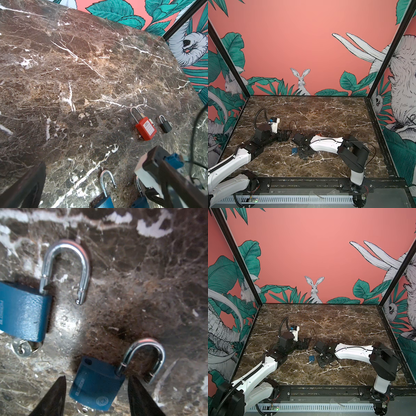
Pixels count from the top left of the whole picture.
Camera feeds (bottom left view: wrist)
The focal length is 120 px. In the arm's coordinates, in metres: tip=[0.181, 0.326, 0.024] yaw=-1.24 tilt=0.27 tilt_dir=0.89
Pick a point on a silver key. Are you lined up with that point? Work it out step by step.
Silver key: at (22, 347)
Going straight down, the gripper lands at: (94, 382)
Offset right in the image: about -0.061 m
Offset up in the image: about 0.024 m
Image right, in the arm's axes = (cos(yaw), sin(yaw)) = (cos(-1.24), sin(-1.24)) = (0.325, -0.946)
Image up, in the arm's axes = (-sin(yaw), cos(yaw)) = (0.946, 0.325)
Move = offset right * image right + offset up * image up = -0.061 * (0.325, -0.946) + 0.024 * (0.946, 0.325) = (0.003, 0.066) m
Goal = tip + move = (0.181, 0.326) + (0.003, 0.066) = (0.184, 0.392) m
Distance to move = sqrt(0.003^2 + 0.066^2) = 0.066 m
Lined up (within 0.02 m)? 0.066 >= 0.02, so no
